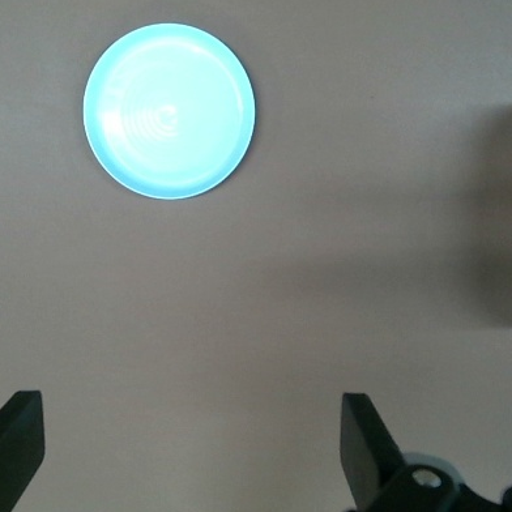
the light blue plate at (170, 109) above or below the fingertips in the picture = above
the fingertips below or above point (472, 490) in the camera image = above
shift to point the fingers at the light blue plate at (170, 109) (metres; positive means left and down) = 0.049, -0.160
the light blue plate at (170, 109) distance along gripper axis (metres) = 0.406
